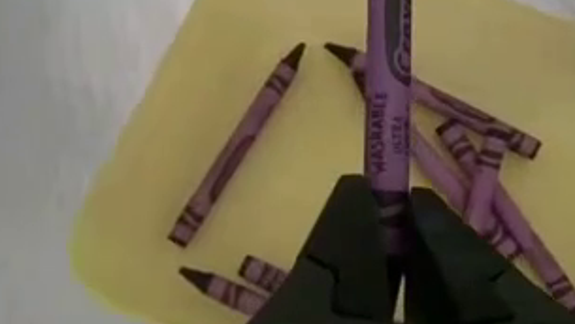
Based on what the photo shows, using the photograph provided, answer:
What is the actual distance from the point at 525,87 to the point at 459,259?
7.43 inches

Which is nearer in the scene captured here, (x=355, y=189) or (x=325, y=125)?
(x=355, y=189)

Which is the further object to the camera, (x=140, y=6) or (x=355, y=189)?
(x=140, y=6)

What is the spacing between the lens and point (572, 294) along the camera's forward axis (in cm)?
21.8

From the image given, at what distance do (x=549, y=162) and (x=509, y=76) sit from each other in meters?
0.039

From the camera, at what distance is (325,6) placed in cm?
25.6

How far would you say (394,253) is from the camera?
0.088 metres

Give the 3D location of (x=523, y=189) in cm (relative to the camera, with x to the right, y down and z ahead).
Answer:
(9.2, 1.1, 23.4)

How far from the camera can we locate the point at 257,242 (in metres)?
0.238

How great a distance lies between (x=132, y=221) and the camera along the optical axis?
0.239 meters

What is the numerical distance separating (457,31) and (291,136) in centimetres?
8.2

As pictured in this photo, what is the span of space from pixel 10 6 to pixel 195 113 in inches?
3.98

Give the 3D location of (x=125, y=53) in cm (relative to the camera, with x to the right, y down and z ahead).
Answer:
(-6.8, -4.6, 26.2)

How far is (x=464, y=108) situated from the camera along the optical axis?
0.236 m

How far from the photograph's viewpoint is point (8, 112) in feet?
0.846

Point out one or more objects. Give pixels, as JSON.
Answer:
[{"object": "purple crayon", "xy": [387, 19]}]

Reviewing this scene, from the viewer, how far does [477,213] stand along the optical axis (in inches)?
8.68
